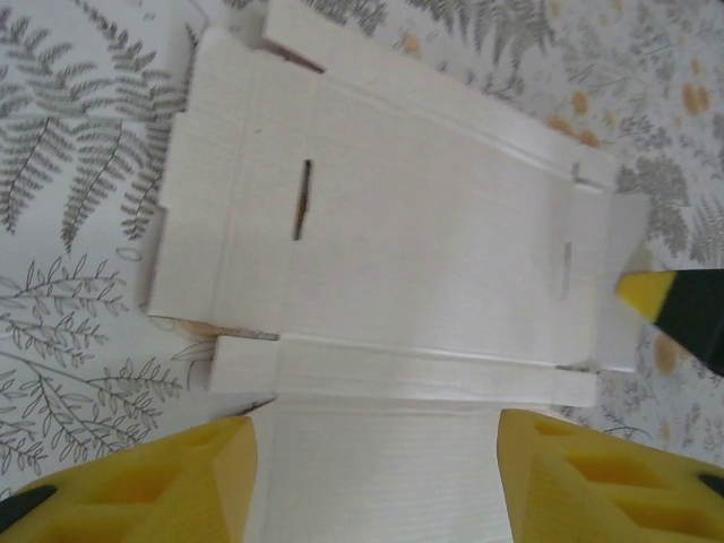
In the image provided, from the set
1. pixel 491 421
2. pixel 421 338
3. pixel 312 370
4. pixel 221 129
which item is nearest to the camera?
pixel 221 129

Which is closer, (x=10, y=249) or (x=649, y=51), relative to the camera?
(x=10, y=249)

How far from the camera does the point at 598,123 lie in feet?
1.261

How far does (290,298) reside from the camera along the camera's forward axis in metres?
0.204

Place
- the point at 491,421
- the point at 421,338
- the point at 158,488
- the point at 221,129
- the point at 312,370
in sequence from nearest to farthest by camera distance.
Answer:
1. the point at 158,488
2. the point at 221,129
3. the point at 312,370
4. the point at 421,338
5. the point at 491,421

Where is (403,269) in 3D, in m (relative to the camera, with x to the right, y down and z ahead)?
(0.020, -0.001, 0.235)

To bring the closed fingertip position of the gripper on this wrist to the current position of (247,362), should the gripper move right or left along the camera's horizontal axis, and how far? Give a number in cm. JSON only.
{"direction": "left", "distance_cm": 5.4}

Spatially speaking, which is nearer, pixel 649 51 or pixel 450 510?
pixel 450 510

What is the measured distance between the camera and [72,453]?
0.157 m

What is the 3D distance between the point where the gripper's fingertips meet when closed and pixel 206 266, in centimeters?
11.9

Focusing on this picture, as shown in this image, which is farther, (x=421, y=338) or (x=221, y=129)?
(x=421, y=338)

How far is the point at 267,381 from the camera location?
198 mm

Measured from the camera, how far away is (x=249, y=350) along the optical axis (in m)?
0.195

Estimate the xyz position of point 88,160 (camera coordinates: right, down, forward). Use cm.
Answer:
(-10.8, -4.4, 17.0)

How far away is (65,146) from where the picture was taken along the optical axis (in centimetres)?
16.6

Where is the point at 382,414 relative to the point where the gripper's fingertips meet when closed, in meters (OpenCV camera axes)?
(0.007, 0.040, 0.137)

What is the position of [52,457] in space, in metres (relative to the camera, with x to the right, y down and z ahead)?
(-0.111, 0.066, 0.154)

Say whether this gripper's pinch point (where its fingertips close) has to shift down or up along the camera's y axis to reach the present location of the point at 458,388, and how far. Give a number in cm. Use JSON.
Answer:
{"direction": "down", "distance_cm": 3.2}

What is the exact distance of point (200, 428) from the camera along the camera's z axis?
0.285ft

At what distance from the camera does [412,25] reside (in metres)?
0.273

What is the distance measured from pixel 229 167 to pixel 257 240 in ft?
0.110

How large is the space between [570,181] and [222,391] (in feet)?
0.863

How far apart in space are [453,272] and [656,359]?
269 mm

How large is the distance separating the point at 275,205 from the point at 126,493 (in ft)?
0.480

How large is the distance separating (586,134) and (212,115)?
31.6 centimetres

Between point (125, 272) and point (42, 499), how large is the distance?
126 millimetres

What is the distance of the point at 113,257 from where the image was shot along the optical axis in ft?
0.562
